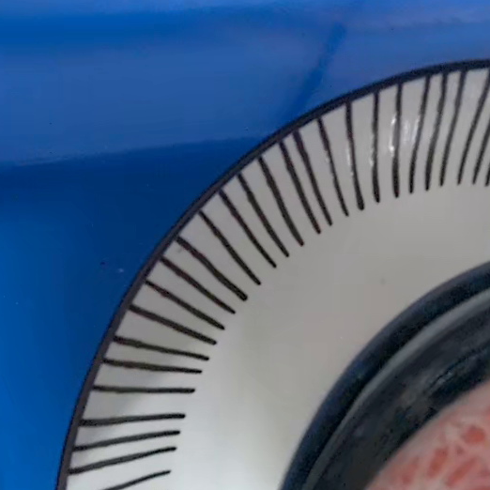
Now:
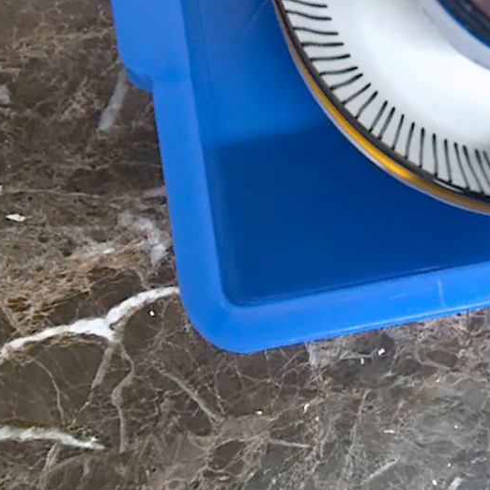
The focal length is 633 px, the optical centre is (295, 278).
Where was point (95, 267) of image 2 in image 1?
out of view
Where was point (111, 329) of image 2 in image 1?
out of view
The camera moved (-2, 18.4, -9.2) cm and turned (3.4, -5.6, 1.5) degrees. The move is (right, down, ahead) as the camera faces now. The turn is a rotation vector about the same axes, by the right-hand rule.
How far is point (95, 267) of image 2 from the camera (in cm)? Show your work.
In image 1: out of view, so can't triangulate
Depth ≈ 27.2 cm
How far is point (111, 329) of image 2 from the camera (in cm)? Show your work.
In image 1: out of view, so can't triangulate
Depth ≈ 27.1 cm
